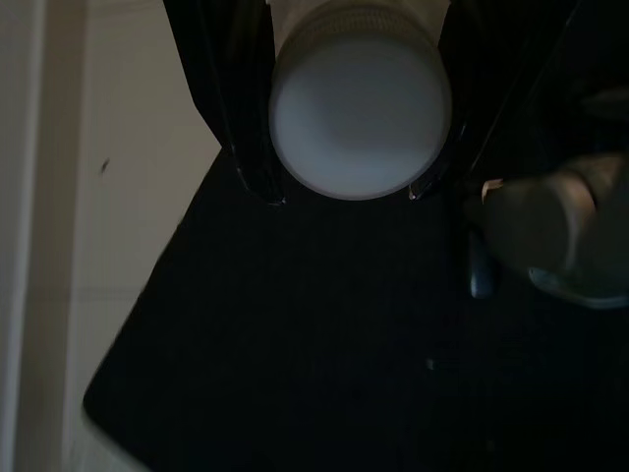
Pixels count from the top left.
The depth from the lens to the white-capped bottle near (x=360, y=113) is 7 cm.
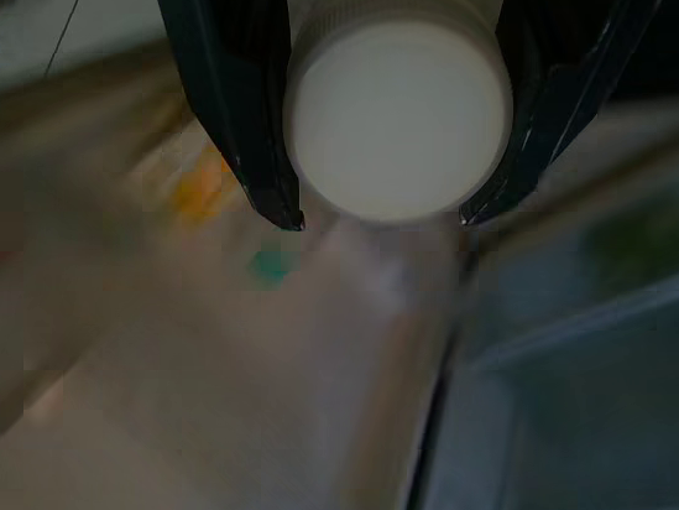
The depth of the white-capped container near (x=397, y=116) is 8 cm.
